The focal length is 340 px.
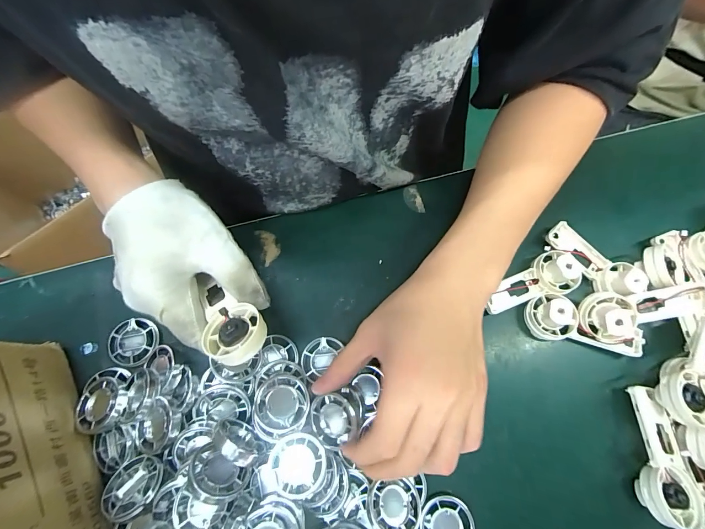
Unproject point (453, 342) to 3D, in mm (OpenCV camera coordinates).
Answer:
(64, 49, 214)

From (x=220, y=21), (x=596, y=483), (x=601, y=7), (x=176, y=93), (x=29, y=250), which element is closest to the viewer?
(x=220, y=21)

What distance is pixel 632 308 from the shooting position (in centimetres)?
27.3

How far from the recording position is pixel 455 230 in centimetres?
25.0

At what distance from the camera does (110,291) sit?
31.2cm

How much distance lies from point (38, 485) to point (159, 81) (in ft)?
0.81

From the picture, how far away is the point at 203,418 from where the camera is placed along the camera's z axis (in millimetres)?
246

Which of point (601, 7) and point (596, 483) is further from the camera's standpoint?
point (596, 483)

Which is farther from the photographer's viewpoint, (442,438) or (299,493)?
(299,493)

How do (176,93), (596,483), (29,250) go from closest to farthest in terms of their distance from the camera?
1. (176,93)
2. (596,483)
3. (29,250)

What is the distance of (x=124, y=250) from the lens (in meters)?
0.22

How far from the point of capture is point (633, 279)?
285 millimetres

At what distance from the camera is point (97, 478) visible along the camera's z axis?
0.810 ft

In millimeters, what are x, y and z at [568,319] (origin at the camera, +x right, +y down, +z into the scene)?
(174, 45, 272)

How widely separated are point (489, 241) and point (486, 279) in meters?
0.03

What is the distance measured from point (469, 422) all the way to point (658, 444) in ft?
0.53

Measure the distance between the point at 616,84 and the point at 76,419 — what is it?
0.48 meters

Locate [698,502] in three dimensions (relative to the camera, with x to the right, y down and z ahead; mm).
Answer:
(246, 169, 240)

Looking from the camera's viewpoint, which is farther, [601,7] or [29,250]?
[29,250]

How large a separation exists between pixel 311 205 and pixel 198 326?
15.0cm

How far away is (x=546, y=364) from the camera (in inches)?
11.48

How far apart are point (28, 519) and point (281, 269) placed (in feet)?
0.70

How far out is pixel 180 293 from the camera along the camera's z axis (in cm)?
21.5
